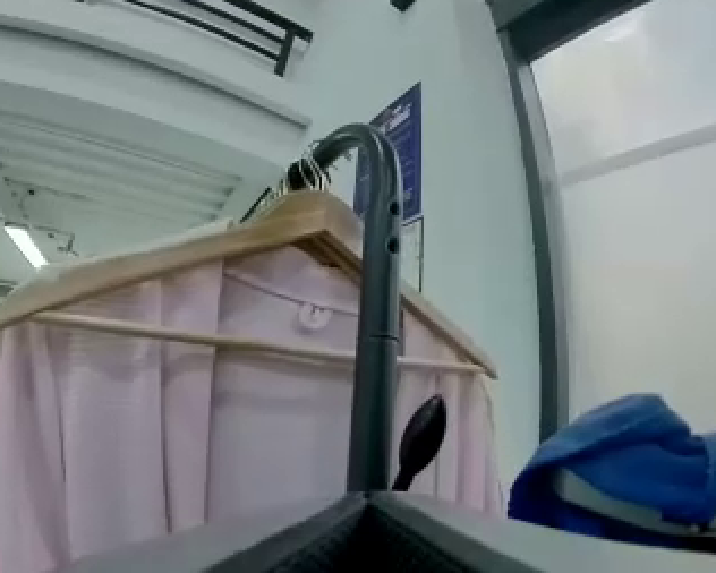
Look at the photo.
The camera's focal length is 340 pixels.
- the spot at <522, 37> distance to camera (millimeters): 1069
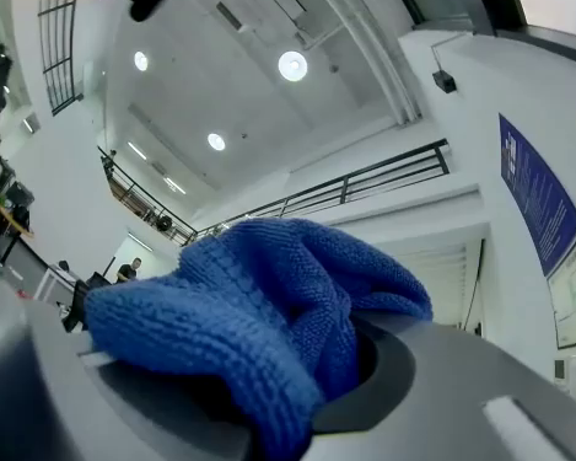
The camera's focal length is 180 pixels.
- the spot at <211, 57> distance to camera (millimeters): 2822
